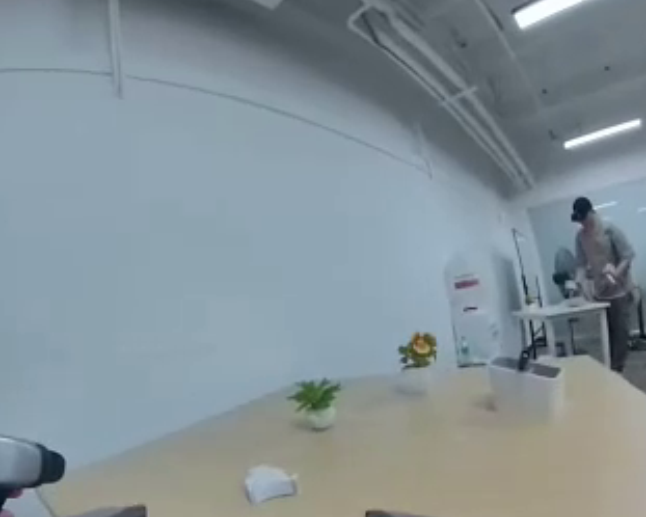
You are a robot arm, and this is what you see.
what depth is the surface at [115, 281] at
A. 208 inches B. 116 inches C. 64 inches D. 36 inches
D
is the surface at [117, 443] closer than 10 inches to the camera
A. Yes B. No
B
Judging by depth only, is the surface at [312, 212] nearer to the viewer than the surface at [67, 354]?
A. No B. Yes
A
